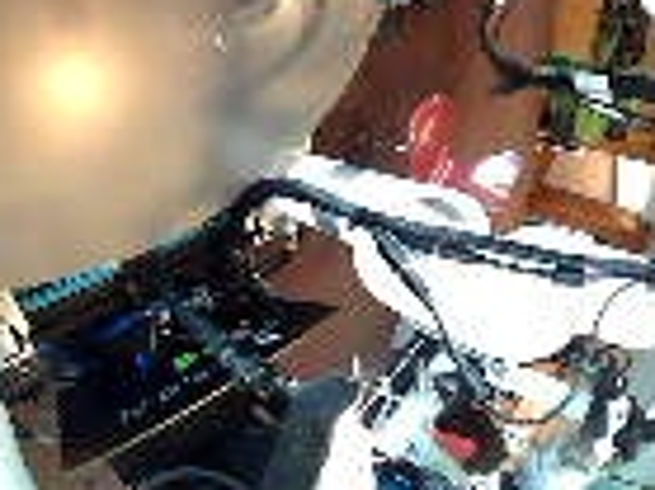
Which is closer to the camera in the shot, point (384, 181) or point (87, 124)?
point (87, 124)

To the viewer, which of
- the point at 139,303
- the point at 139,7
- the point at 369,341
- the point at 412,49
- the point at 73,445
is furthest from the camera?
the point at 369,341

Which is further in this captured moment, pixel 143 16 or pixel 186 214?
pixel 186 214

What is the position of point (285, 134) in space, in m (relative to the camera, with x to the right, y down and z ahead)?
(-0.053, -0.133, 0.417)

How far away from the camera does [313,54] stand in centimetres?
39.8

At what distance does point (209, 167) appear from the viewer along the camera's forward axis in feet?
1.169

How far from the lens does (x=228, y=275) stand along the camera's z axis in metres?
0.513

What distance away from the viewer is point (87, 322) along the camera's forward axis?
385 mm

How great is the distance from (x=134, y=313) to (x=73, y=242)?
142 mm

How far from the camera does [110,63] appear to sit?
0.244 m

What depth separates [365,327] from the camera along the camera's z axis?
2.711 metres

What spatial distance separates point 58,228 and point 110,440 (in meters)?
0.196

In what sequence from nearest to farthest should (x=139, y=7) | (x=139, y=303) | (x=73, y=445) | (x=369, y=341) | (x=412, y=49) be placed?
(x=139, y=7) < (x=73, y=445) < (x=139, y=303) < (x=412, y=49) < (x=369, y=341)

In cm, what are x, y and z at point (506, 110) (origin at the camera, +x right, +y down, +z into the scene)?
(211.4, -151.0, 367.0)

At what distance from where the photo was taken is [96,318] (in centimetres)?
39.2

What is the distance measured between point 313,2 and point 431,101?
48.43 inches

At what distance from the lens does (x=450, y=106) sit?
1.579 metres

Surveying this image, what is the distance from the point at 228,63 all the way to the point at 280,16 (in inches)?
3.41

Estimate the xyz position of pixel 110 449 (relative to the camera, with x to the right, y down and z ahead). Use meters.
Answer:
(-0.189, 0.190, 0.270)

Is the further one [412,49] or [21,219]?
[412,49]

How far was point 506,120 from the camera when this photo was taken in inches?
148.72

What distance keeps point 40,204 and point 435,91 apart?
2.457 meters

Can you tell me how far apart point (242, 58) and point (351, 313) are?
2.233 metres
